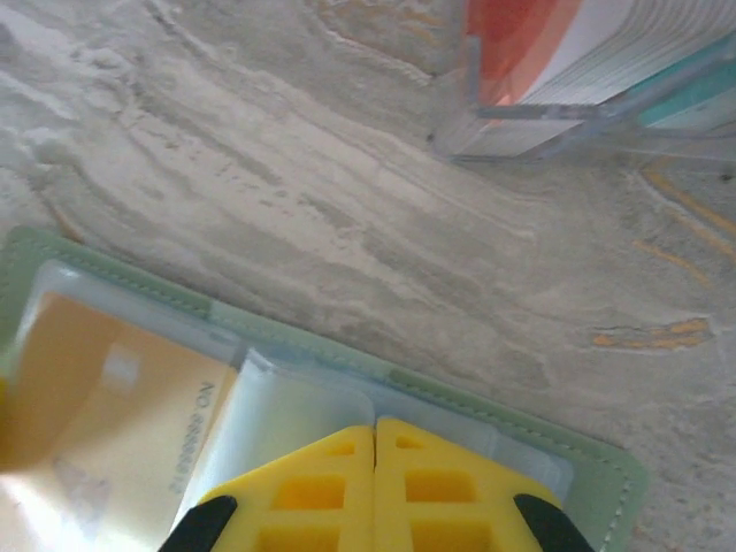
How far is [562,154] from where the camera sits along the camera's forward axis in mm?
96

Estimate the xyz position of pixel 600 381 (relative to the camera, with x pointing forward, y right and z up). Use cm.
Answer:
(9.7, 5.0, -2.3)

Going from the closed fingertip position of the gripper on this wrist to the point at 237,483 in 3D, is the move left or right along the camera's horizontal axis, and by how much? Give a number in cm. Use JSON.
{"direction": "left", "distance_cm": 2.1}

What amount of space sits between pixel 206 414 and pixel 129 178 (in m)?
0.061

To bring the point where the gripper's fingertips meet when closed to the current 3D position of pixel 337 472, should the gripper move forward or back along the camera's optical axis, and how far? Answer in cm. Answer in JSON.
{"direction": "back", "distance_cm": 2.2}

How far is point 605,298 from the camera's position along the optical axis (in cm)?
9.6

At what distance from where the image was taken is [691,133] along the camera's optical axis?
0.070 metres

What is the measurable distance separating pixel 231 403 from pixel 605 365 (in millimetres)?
80

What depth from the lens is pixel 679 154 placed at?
9.3cm

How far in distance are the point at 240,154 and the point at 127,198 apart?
31 mm

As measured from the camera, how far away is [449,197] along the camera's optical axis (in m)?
0.100

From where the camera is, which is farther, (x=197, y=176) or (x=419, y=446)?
(x=197, y=176)

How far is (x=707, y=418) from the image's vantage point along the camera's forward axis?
0.094m

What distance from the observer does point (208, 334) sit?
99 millimetres

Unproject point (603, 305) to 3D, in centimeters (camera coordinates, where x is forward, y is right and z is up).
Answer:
(9.6, 5.0, -0.6)

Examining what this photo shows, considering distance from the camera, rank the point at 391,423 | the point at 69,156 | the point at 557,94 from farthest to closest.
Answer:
the point at 69,156, the point at 391,423, the point at 557,94

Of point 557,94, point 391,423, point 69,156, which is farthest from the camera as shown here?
point 69,156

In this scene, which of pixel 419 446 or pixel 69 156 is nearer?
pixel 419 446

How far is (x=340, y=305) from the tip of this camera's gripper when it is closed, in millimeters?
32

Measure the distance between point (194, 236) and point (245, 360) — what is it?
0.113 ft

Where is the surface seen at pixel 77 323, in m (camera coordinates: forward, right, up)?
(0.103, -0.067, -0.011)

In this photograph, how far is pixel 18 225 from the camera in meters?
0.114

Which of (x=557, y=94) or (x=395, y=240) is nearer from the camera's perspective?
(x=557, y=94)

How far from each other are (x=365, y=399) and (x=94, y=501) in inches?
2.55

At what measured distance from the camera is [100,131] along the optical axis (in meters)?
0.111

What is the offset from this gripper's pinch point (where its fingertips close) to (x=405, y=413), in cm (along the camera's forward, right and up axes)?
(0.6, 0.7, 0.5)
